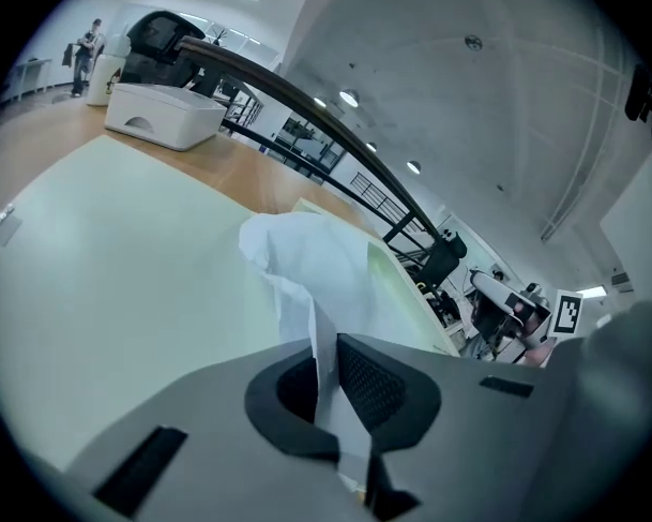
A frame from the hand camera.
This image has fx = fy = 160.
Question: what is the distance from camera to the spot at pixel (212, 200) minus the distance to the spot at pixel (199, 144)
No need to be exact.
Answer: about -9 cm

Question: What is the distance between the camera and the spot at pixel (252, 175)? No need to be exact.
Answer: about 31 cm

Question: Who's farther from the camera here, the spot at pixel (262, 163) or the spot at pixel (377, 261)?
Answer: the spot at pixel (262, 163)

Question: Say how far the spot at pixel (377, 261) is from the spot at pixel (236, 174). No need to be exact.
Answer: about 33 cm

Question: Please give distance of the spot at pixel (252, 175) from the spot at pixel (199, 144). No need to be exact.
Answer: about 15 cm

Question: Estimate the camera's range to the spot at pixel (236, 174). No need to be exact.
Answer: about 27 cm

